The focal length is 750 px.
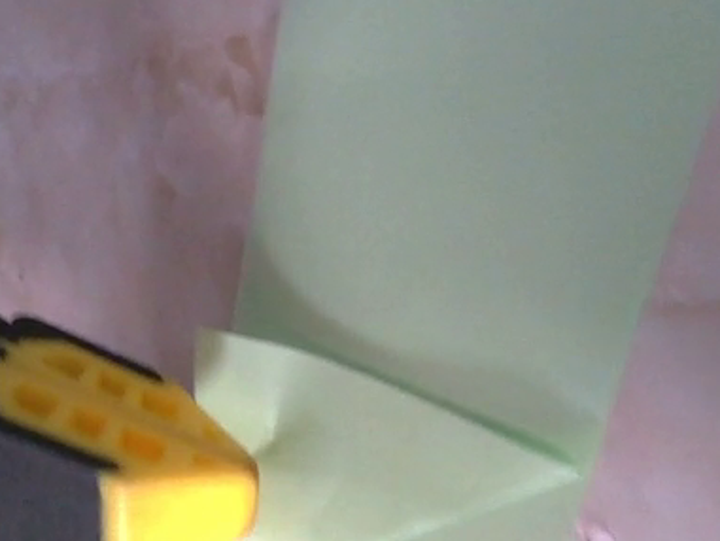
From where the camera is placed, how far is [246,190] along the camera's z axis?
19.3cm

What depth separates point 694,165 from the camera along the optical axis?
127mm

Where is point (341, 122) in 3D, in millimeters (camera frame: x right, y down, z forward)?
(-5, -33, 173)

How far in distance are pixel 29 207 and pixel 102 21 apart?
0.262 feet

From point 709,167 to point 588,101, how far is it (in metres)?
0.023

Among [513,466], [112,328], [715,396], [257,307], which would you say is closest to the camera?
[715,396]

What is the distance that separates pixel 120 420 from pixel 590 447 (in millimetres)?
92

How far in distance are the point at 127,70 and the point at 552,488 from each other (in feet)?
0.560

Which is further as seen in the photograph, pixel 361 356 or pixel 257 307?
pixel 257 307

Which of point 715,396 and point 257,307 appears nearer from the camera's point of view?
point 715,396

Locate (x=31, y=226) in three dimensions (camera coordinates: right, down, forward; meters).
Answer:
(-0.125, -0.017, 0.272)

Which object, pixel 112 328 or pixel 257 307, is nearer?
pixel 257 307

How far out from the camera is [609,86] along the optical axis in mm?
135

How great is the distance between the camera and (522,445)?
14.5 cm

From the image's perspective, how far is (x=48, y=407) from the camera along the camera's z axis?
14.4 cm

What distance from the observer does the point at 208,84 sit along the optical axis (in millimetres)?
201

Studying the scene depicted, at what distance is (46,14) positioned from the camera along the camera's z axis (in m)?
0.257

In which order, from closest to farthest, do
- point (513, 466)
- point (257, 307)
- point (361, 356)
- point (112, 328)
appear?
point (513, 466) < point (361, 356) < point (257, 307) < point (112, 328)

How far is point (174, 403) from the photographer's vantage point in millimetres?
169

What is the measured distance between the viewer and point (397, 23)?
16.2 centimetres

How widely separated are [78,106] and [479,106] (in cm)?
15.3

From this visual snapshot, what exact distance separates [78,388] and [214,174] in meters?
0.073

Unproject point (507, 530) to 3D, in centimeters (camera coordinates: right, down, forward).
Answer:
(2.9, 5.1, 14.8)
